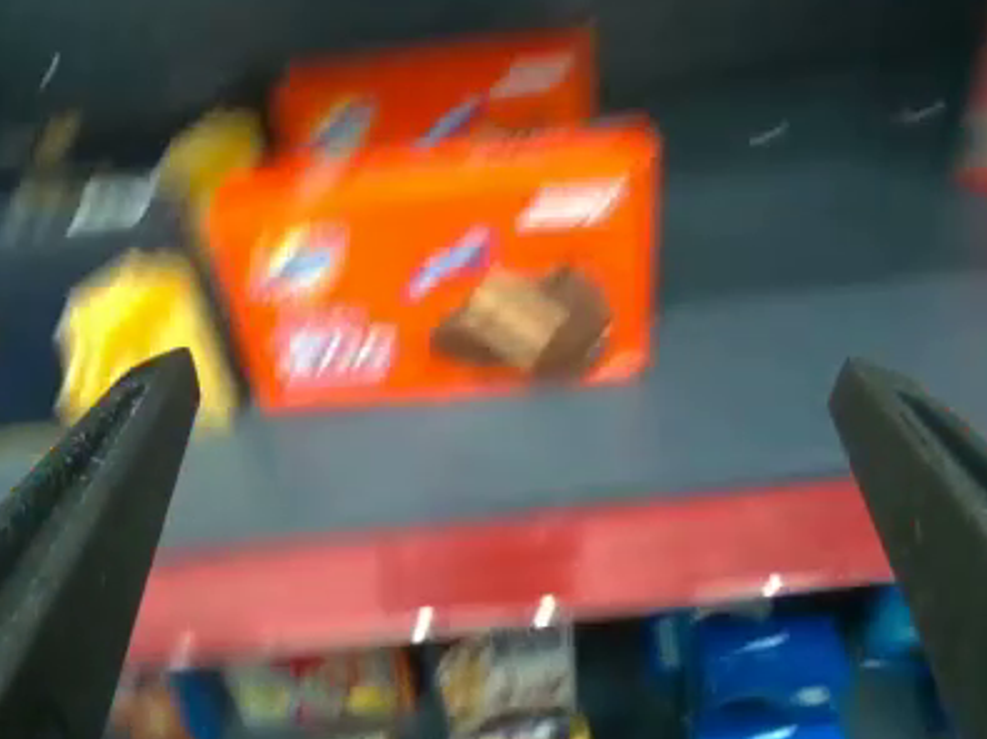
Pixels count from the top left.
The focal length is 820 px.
The estimated length of the orange box at (436, 270) is 17.4 cm.
Relative to the camera, the orange box at (436, 270) sits at a depth of 32.6 cm.
Width-wise, the orange box at (436, 270) comes in at 10.4 cm.
